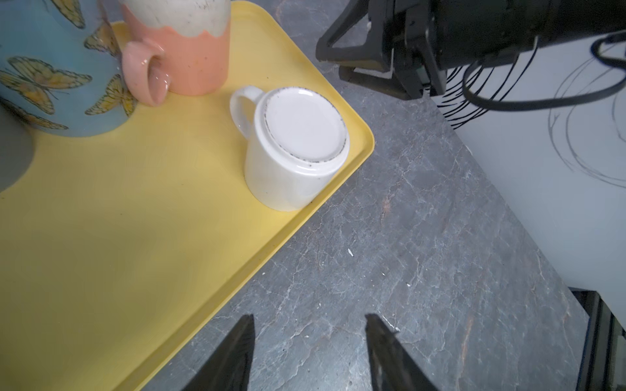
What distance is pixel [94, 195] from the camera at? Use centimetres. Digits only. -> 17.5
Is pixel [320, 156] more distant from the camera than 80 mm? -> Yes.
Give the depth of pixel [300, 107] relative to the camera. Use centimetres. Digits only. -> 17.1
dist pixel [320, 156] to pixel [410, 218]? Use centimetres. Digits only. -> 19.3
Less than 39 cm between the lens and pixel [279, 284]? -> Yes.
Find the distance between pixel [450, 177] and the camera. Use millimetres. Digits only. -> 363
